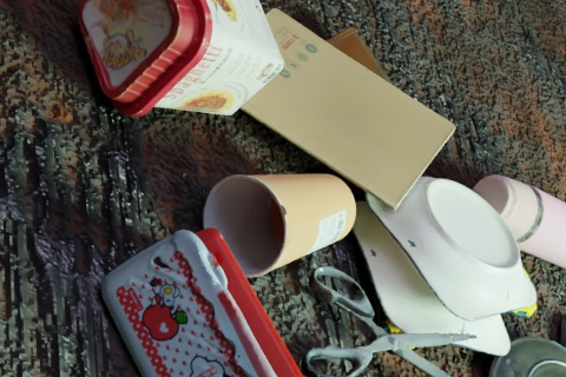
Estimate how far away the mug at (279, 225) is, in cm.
86.9
